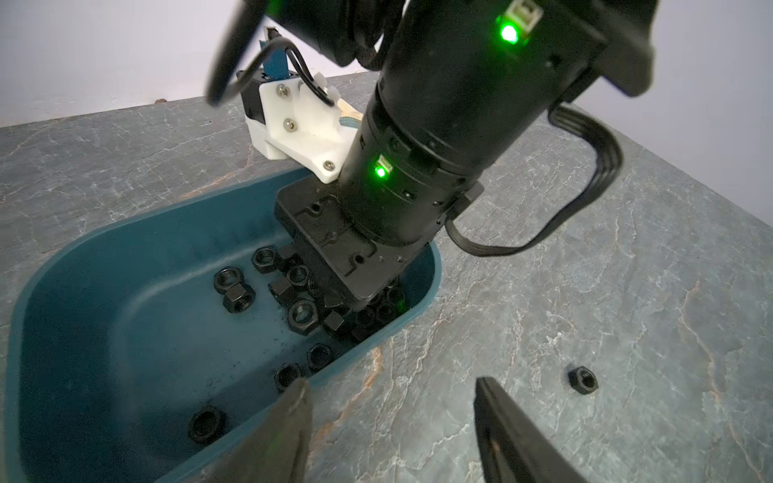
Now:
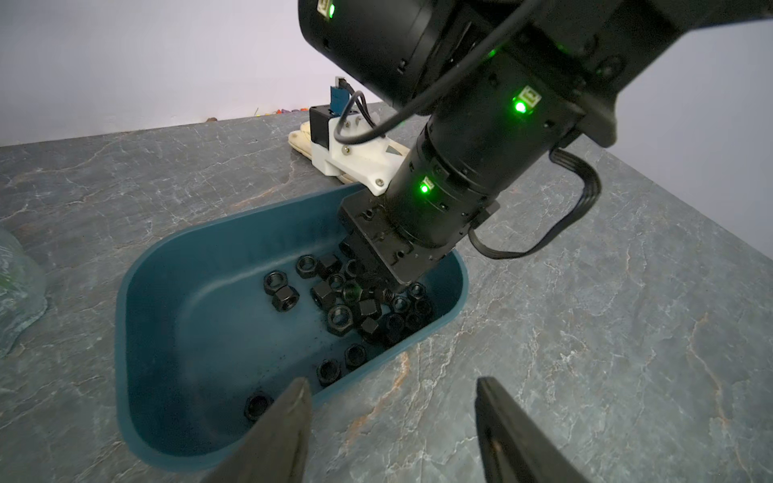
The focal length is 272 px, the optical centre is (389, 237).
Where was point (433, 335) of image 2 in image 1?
[408, 326]
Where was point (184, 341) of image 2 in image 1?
[119, 355]
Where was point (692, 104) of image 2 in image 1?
[683, 60]
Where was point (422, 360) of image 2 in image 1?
[396, 354]
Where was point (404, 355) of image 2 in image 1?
[375, 351]
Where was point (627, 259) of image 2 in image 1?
[615, 230]
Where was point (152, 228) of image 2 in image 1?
[85, 226]
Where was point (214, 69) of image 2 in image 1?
[155, 42]
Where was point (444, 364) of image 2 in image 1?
[420, 357]
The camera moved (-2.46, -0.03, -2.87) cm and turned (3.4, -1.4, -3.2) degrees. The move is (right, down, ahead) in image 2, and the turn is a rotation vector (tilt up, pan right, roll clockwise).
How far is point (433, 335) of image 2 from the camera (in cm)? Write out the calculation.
Match in image 1: (408, 326)
Lens distortion: small
Corrected for the turn = (408, 326) rotated by (-3.4, 1.4, 3.2) degrees = (410, 346)
Parallax in x = 410 - 433 = -23 px
Pixels from centre = 410 - 389 = 21 px
Depth = (focal length · move right - pixels from centre · move ahead) / parallax = (272 · (-2.46) - 21 · (-2.87)) / (-23) = (-669.12 - (-60.27)) / (-23) = -608.85 / (-23) = 26.5 cm
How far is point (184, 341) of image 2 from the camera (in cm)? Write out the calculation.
Match in image 1: (119, 355)
Lens distortion: small
Corrected for the turn = (119, 355) rotated by (-3.4, 1.4, 3.2) degrees = (119, 356)
Parallax in x = 119 - 184 = -65 px
Pixels from centre = 119 - 389 = -270 px
Depth = (focal length · move right - pixels from centre · move ahead) / parallax = (272 · (-2.46) - (-270) · (-2.87)) / (-65) = (-669.12 - 774.9) / (-65) = -1444.02 / (-65) = 22.2 cm
